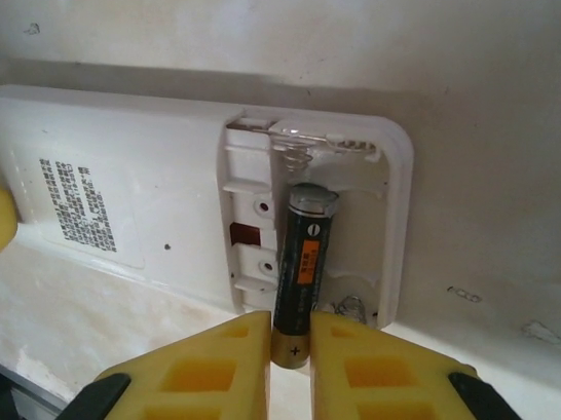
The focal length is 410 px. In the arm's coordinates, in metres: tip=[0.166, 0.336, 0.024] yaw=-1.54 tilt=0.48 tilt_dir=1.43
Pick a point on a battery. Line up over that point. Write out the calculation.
Battery: pixel (313, 203)
Where the gripper would land: (290, 330)
Error right in the image ≈ 0.005 m
Error up in the image ≈ 0.033 m
Image right, in the arm's axes = (cos(yaw), sin(yaw)) = (cos(-1.54), sin(-1.54)) = (0.031, -1.000)
Image up, in the arm's axes = (-sin(yaw), cos(yaw)) = (1.000, 0.031)
Move = error right · image right + error up · image up = 0.005 · (0.031, -1.000) + 0.033 · (1.000, 0.031) = (0.033, -0.004) m
Goal = tip + move = (0.166, 0.336) + (0.033, -0.004) = (0.199, 0.332) m
Length of the move = √(0.033² + (-0.004)²) = 0.033 m
Lined up to begin with (within 0.02 m)? 0.033 ≥ 0.02, so no
